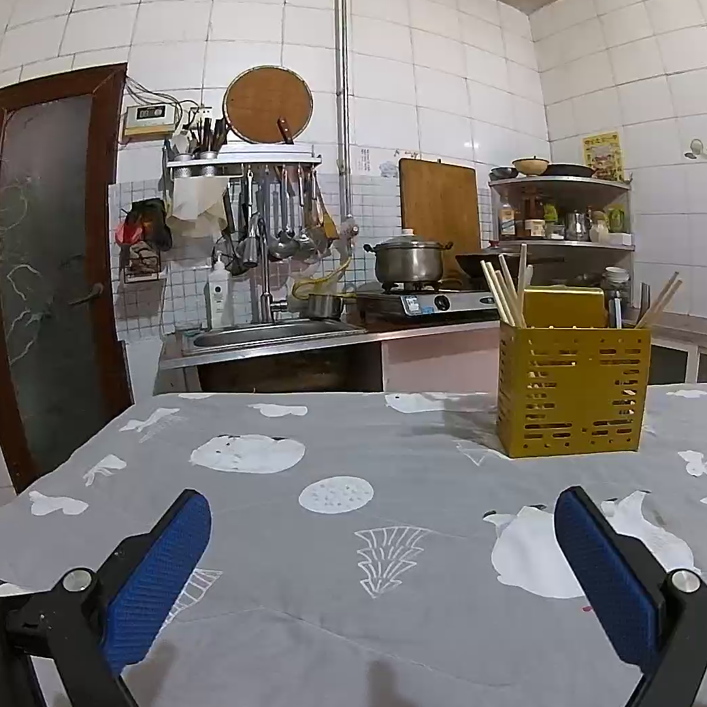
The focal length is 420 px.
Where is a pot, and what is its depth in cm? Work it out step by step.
Position in the image: (400, 260)
Edge pixels: (408, 238), (409, 283)
Size in pixels = sqrt((409 - 408)^2 + (283 - 238)^2) = 45 px
Actual size ≈ 15.6 cm
Distance from the camera = focal length * actual size / size in pixels = 420 * 15.6 / 45 = 145.6 cm
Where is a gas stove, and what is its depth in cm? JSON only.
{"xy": [373, 303], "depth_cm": 148.3}
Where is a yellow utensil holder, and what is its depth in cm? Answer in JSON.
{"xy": [570, 388], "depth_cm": 38.1}
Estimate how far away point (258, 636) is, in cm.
18.8
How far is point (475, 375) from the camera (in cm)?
146.9
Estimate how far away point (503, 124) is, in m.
1.95
